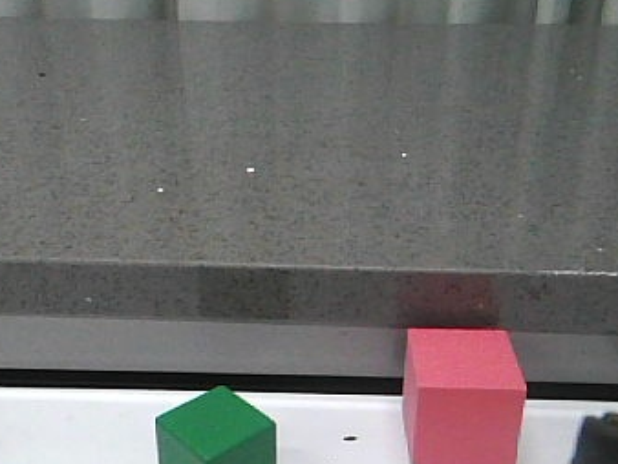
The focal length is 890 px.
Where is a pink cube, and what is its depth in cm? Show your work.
Location: (461, 375)
Endpoints: (403, 400), (523, 400)
Apparent size = 523 - 403 = 120 px
True size ≈ 6.9 cm
Distance = focal length * true size / apparent size = 890 * 6.9 / 120 = 51.2 cm
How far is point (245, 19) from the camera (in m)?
1.119
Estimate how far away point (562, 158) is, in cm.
69.3
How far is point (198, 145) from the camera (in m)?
0.726
